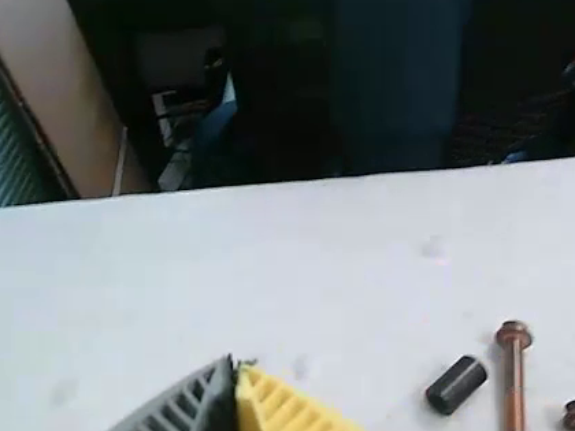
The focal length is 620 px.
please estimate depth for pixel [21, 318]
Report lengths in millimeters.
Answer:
420 millimeters.
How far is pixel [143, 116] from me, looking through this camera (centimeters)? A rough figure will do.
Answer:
160 centimeters.
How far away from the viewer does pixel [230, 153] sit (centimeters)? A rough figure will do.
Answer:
78 centimeters.
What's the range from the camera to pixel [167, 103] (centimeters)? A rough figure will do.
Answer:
164 centimeters.
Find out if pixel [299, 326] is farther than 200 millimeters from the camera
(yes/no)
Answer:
Yes.
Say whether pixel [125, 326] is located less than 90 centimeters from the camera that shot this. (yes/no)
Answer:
Yes.
